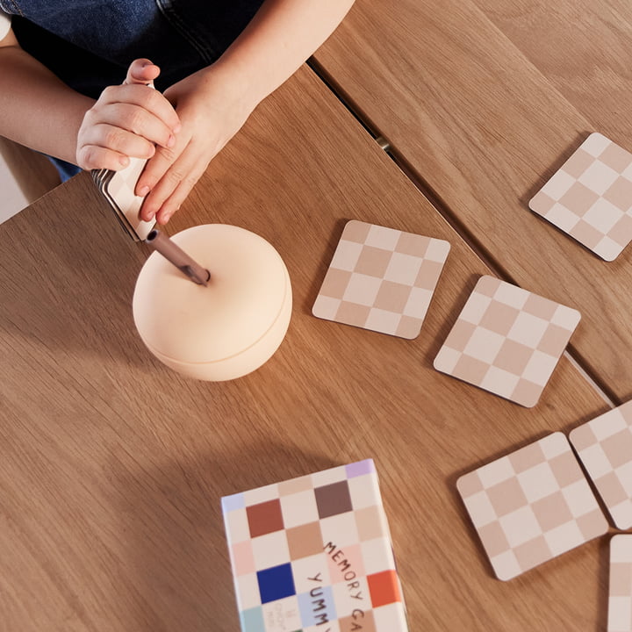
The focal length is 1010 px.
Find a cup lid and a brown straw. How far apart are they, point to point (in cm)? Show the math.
Cup lid: at (211, 305), depth ≈ 55.5 cm
Brown straw: at (177, 257), depth ≈ 53.0 cm
Offset across the image ≈ 2.9 cm
Depth offset = 55.5 - 53.0 = 2.5 cm
Distance = √(offset across the image² + depth offset²) = √(2.9² + 2.5²) = 3.8 cm
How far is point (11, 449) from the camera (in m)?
0.62
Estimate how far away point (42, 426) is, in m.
0.62
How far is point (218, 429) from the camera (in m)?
0.61
